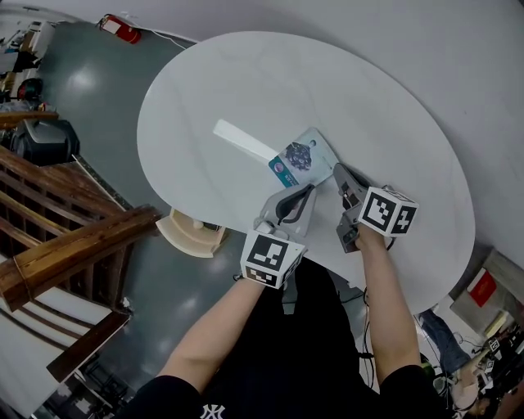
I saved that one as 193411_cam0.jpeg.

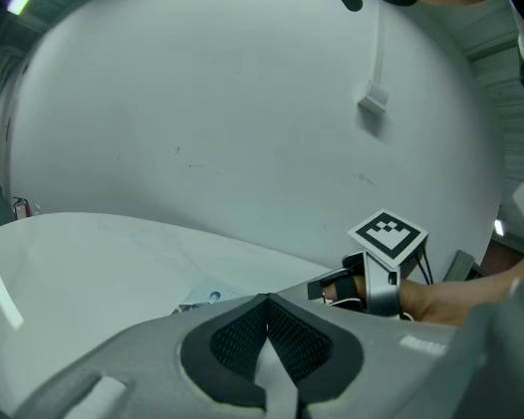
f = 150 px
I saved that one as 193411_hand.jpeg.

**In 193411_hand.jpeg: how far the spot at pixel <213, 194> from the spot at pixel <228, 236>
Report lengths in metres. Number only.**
0.140

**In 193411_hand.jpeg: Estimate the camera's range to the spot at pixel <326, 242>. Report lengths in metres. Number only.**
0.475

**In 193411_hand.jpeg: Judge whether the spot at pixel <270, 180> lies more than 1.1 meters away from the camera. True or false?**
false

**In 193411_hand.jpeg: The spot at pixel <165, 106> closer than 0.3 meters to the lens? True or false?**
false

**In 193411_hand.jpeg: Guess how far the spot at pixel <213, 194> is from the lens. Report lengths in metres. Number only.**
0.450

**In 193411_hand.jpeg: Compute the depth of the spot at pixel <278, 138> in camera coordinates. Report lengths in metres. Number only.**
0.415

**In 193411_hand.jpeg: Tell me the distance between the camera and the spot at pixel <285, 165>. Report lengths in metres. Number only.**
0.430

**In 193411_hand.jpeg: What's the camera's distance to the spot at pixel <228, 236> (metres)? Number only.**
0.478

